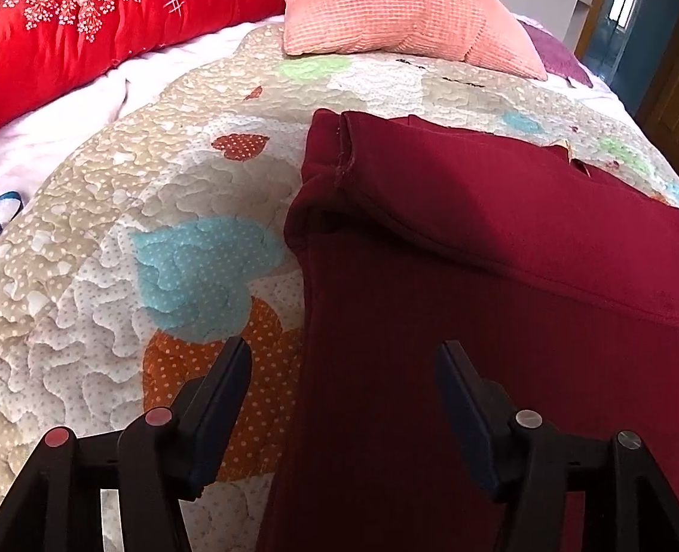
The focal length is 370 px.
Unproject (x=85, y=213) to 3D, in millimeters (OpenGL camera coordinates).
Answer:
(-170, 40, -202)

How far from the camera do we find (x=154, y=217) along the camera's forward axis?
0.214 metres

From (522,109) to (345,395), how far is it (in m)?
0.425

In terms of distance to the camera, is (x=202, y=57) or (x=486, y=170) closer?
(x=486, y=170)

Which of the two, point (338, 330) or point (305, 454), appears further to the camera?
point (338, 330)

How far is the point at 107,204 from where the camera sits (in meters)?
0.213

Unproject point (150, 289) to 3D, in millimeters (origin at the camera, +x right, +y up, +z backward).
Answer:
(-101, -8, -180)

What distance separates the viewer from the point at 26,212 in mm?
192

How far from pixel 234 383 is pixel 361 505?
7.1 centimetres

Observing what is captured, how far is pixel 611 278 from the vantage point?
0.201m

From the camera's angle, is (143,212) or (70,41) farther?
(70,41)

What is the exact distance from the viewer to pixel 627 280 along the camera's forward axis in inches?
7.96

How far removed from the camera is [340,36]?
376mm

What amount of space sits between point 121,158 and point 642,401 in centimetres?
39.7

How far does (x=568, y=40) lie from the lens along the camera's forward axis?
174.2cm

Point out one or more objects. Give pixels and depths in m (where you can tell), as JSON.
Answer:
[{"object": "pink pillow", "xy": [394, 0], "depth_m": 0.359}, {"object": "red flowered duvet", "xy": [48, 36]}, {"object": "dark maroon garment", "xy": [496, 287], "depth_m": 0.192}, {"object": "patchwork bedspread", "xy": [48, 299], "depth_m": 0.161}]

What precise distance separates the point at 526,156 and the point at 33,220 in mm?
368

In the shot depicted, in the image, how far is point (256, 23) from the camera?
52.3 centimetres
